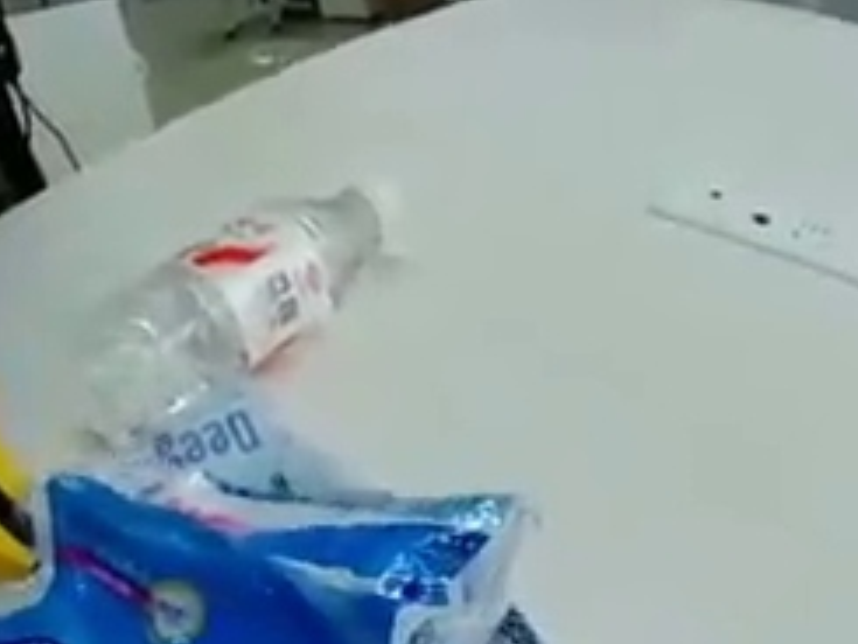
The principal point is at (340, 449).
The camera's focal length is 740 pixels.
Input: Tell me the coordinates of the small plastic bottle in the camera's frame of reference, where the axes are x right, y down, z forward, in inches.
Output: (-1.9, -2.1, 11.6)
